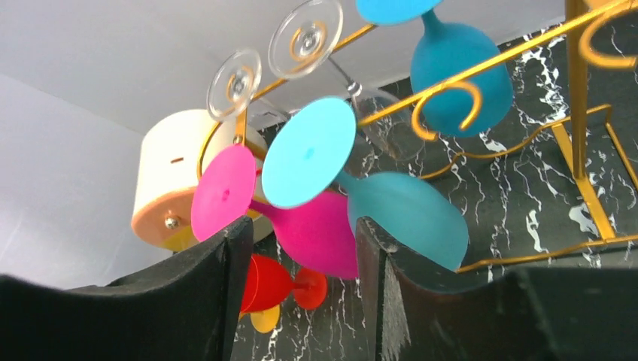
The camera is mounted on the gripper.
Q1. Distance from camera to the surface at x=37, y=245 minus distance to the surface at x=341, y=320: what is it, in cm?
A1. 13.9

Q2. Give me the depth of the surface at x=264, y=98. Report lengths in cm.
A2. 70.9

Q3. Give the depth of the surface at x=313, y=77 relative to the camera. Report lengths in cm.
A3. 63.9

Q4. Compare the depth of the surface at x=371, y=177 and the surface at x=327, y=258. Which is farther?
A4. surface at x=327, y=258

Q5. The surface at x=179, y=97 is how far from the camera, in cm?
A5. 72.9

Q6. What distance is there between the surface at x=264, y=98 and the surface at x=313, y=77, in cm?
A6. 13.0

